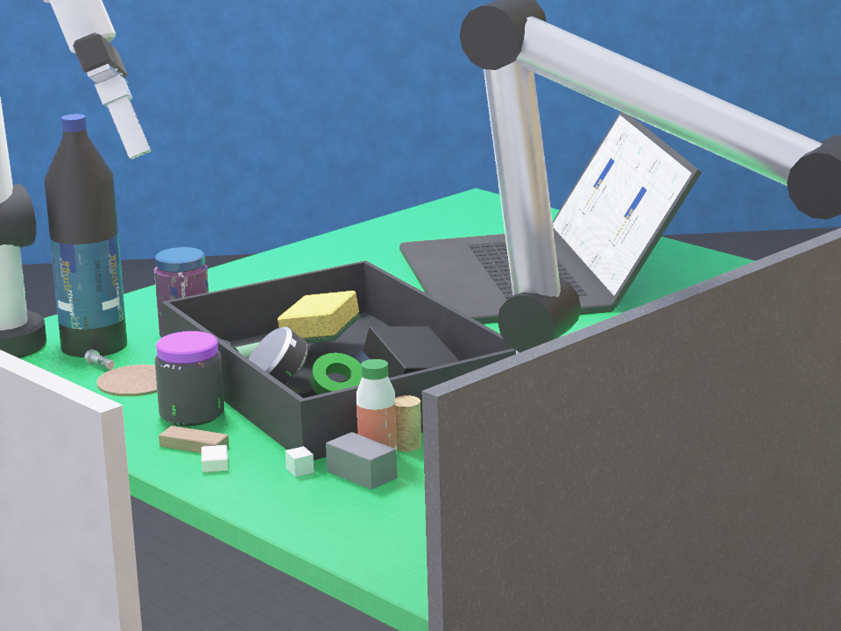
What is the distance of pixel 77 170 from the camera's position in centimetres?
238.1

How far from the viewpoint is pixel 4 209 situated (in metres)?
2.411

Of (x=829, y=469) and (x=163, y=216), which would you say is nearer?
(x=829, y=469)

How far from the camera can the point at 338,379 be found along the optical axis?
2332 millimetres

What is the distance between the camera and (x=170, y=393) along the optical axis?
222.1cm

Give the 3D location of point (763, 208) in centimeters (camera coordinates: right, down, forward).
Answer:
(104.8, -32.8, 575.4)

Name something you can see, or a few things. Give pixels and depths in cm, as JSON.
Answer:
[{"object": "bottle", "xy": [377, 404], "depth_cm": 209.3}, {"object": "laptop", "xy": [584, 228], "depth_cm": 276.1}]

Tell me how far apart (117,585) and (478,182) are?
13.978 feet

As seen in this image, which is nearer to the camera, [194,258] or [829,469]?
[829,469]

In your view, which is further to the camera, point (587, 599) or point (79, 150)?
point (79, 150)

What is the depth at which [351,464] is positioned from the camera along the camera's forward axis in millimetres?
2070

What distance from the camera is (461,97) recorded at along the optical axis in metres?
5.572

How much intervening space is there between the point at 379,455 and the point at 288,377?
259 millimetres

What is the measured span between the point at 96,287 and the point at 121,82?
1.758 feet

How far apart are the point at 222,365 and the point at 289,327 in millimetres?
120

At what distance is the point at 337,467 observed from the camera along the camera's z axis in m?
2.089

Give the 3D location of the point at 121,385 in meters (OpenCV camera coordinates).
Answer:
(-0.374, 0.087, 2.353)

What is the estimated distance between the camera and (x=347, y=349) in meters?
2.453
